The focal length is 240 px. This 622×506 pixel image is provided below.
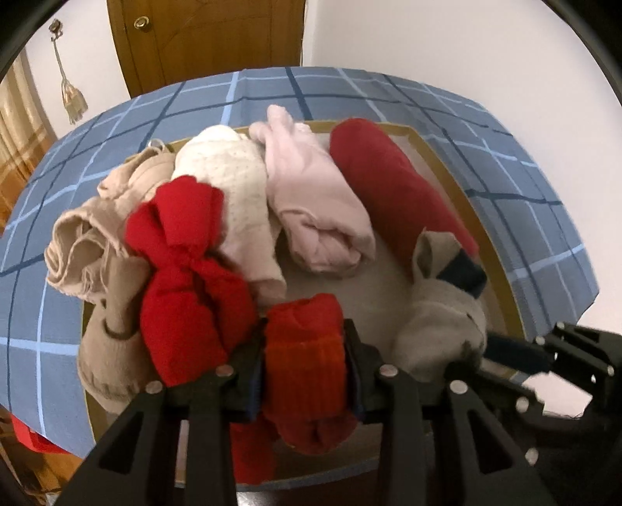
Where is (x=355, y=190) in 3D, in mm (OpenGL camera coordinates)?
(39, 54, -167)

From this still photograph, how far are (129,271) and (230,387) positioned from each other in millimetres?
67

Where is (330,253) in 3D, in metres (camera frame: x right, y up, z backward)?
(0.015, 0.006, -0.129)

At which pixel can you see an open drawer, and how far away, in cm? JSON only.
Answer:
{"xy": [498, 269], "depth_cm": 14.5}

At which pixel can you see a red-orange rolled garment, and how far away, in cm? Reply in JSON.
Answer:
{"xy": [303, 373], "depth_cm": 7.9}

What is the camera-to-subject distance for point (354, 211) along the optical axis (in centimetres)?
13.5

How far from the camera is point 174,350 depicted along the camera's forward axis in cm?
8.0

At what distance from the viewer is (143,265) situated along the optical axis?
9.0 centimetres

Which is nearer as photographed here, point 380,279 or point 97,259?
point 97,259

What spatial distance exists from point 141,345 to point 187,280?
4.2cm

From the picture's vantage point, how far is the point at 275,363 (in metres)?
0.081

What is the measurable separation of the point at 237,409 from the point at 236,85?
0.426 metres

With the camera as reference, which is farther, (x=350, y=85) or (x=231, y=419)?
(x=350, y=85)

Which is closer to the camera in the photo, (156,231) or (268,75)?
(156,231)

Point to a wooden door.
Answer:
(205, 35)

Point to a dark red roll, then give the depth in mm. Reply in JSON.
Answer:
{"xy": [388, 182], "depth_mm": 146}

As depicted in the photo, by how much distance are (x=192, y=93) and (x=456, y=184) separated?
40.7 centimetres

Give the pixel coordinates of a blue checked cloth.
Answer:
(505, 129)

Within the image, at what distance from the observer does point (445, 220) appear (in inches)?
5.13

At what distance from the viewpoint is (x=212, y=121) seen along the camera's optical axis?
244 mm

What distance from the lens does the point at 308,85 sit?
0.994 feet

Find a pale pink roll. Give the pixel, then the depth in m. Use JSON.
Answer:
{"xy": [311, 202], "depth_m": 0.127}

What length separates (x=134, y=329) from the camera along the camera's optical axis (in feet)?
0.288
